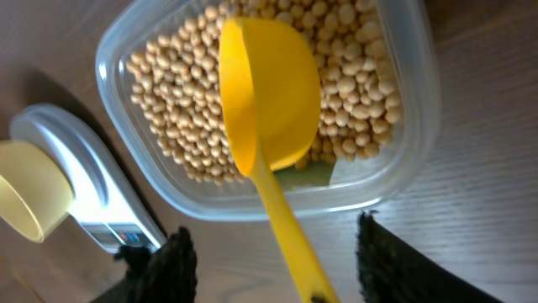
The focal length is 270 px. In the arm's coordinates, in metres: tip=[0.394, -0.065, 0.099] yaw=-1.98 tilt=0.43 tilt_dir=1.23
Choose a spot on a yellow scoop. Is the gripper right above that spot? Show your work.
Yellow scoop: pixel (270, 79)
Where the gripper would land: (310, 177)
Gap right in the image ≈ -0.014 m
Gap up in the image ≈ 0.052 m
Image right, in the arm's axes = (cos(yaw), sin(yaw)) = (cos(-1.98), sin(-1.98)) = (-0.398, -0.917)
Image up, in the arm's axes = (-sin(yaw), cos(yaw)) = (0.917, -0.398)
Move = gap right * image right + gap up * image up = -0.014 * (-0.398, -0.917) + 0.052 * (0.917, -0.398) = (0.053, -0.008) m
Goal = tip + move = (0.394, -0.065) + (0.053, -0.008) = (0.447, -0.073) m
Distance to move = sqrt(0.053^2 + (-0.008)^2) = 0.054 m
Lined up (within 0.02 m)? 0.054 >= 0.02, so no
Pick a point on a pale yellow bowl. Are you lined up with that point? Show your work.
Pale yellow bowl: pixel (36, 193)
Where the gripper would land: (310, 177)
Gap right in the image ≈ -0.271 m
Gap up in the image ≈ -0.082 m
Image right, in the arm's axes = (cos(yaw), sin(yaw)) = (cos(-1.98), sin(-1.98)) = (-0.398, -0.917)
Image up, in the arm's axes = (-sin(yaw), cos(yaw)) = (0.917, -0.398)
Move = gap right * image right + gap up * image up = -0.271 * (-0.398, -0.917) + (-0.082) * (0.917, -0.398) = (0.033, 0.281) m
Goal = tip + move = (0.394, -0.065) + (0.033, 0.281) = (0.427, 0.216) m
Distance to move = sqrt(0.033^2 + 0.281^2) = 0.283 m
Lined up (within 0.02 m)? 0.283 >= 0.02, so no
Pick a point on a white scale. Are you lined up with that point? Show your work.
White scale: pixel (107, 209)
Where the gripper would land: (310, 177)
Gap right in the image ≈ -0.259 m
Gap up in the image ≈ -0.137 m
Image right, in the arm's axes = (cos(yaw), sin(yaw)) = (cos(-1.98), sin(-1.98)) = (-0.398, -0.917)
Image up, in the arm's axes = (-sin(yaw), cos(yaw)) = (0.917, -0.398)
Move = gap right * image right + gap up * image up = -0.259 * (-0.398, -0.917) + (-0.137) * (0.917, -0.398) = (-0.023, 0.292) m
Goal = tip + move = (0.394, -0.065) + (-0.023, 0.292) = (0.371, 0.227) m
Distance to move = sqrt((-0.023)^2 + 0.292^2) = 0.293 m
Lined up (within 0.02 m)? 0.293 >= 0.02, so no
